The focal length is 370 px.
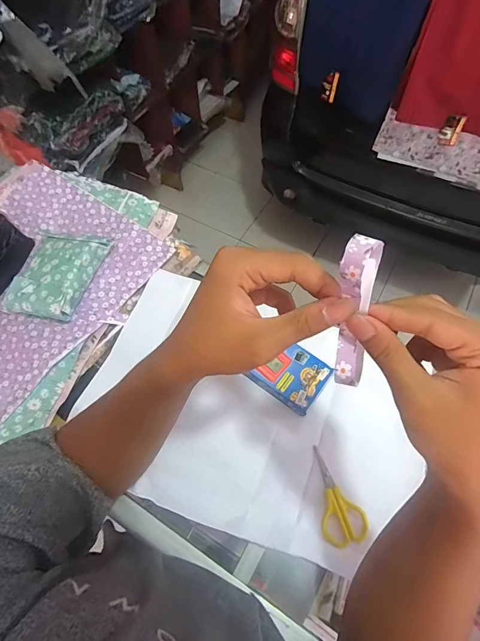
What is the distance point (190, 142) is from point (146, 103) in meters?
0.367

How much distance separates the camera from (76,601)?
10.04 inches

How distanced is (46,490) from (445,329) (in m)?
0.332

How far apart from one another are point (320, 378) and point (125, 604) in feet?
1.089

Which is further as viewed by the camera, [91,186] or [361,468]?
[91,186]

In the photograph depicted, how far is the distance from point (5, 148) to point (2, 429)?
0.935 m

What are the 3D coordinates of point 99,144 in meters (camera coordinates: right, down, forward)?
(-0.529, -0.662, 1.382)

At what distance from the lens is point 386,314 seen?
9.01 inches

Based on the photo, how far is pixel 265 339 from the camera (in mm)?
237

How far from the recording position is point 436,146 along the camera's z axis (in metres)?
1.114

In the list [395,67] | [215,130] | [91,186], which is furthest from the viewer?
[215,130]

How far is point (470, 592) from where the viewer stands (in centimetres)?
25.3

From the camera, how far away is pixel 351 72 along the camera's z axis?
106.3cm

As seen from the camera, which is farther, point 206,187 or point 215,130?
point 215,130

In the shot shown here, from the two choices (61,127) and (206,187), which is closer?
(61,127)

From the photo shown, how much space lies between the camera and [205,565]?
428 mm

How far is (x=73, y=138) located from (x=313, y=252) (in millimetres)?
1187

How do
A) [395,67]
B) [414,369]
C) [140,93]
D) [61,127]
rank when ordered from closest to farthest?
[414,369]
[395,67]
[61,127]
[140,93]

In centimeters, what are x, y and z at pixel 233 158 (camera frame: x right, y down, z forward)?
(-3.9, -100.2, 227.2)

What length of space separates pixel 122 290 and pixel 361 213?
134.9 cm

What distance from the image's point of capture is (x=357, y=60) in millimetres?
1025

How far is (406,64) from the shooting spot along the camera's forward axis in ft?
3.241

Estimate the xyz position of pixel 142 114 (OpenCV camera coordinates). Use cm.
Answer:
(-42.3, -89.2, 158.9)
